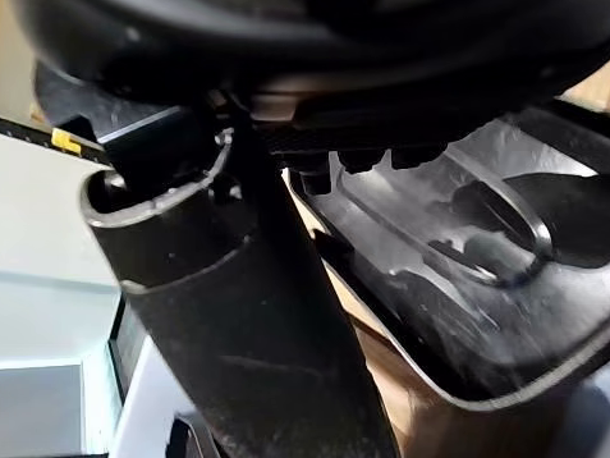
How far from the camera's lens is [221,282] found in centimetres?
6.8

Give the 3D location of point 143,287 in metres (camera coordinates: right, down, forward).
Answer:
(-0.028, 0.010, 0.067)

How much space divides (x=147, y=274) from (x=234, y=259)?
0.048 feet

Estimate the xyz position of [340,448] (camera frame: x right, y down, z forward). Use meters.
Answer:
(0.008, 0.048, 0.083)

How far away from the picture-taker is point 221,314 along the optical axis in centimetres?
6.9

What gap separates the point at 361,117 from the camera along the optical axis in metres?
0.069

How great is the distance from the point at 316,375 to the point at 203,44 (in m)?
0.061

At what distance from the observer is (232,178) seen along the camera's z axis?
0.065 metres

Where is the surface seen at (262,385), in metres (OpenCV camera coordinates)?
(-0.008, 0.031, 0.075)

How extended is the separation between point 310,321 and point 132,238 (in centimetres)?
3.6

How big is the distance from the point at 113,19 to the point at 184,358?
5.5 cm

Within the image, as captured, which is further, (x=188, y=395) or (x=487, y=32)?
(x=188, y=395)

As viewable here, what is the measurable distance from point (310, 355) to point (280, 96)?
0.048m

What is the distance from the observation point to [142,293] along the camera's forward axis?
0.221 feet

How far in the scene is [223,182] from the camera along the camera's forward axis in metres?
0.064

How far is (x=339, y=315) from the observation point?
0.271 ft

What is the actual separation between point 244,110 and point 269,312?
0.118 feet

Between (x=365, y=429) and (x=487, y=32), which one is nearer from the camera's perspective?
(x=487, y=32)

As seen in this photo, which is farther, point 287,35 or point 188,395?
point 188,395

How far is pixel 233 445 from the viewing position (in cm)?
7.9

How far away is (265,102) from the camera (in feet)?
0.211
